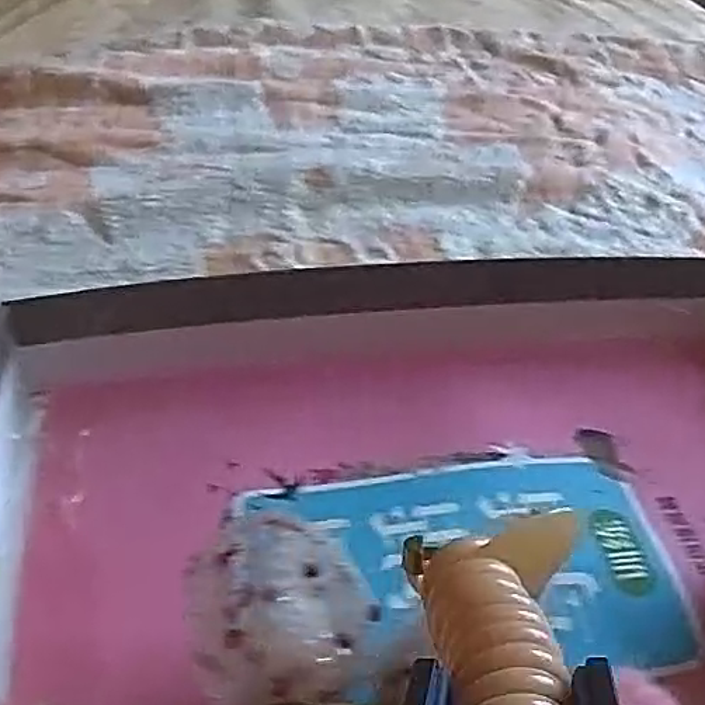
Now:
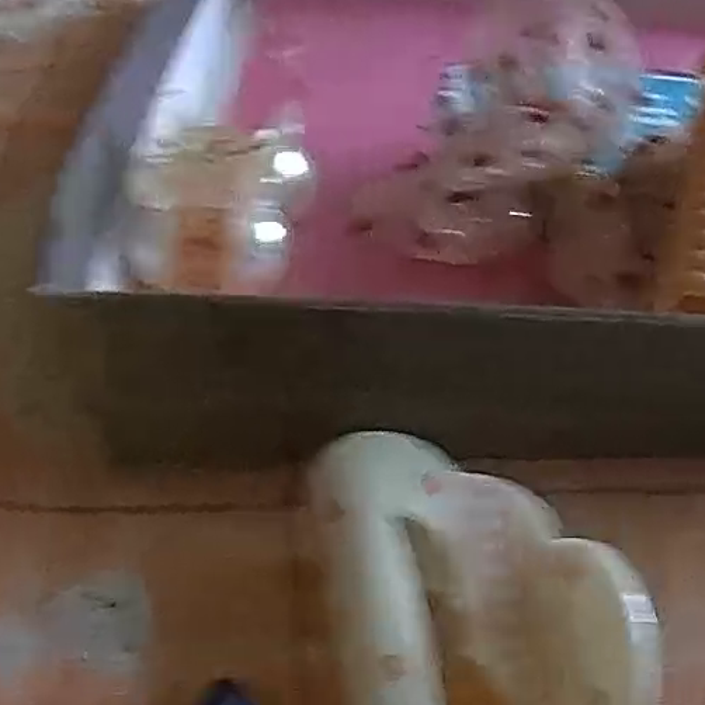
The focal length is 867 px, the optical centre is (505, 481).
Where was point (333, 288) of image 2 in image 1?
out of view
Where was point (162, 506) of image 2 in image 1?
out of view
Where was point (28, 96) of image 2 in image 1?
out of view
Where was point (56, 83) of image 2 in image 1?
out of view
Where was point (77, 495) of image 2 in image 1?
out of view
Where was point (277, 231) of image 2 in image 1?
out of view
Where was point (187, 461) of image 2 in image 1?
out of view
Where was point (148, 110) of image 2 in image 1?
out of view
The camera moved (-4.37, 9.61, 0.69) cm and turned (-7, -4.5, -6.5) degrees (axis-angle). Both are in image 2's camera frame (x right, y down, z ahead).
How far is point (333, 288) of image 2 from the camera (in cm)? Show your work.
Match in image 1: out of view, so can't triangulate
Depth ≈ 17.5 cm
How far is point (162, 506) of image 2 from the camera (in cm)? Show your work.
Match in image 1: out of view, so can't triangulate
Depth ≈ 13.9 cm
